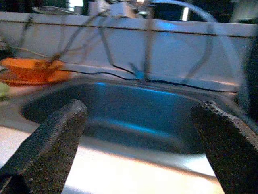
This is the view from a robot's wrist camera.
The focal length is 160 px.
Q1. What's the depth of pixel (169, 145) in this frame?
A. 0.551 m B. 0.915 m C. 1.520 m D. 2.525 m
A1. A

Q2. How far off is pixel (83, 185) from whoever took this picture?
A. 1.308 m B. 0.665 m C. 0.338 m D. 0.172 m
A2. D

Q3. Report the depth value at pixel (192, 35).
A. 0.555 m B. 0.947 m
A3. A

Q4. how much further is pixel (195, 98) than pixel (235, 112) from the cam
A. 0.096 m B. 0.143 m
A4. A

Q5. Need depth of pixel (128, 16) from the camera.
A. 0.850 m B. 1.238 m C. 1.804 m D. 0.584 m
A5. D

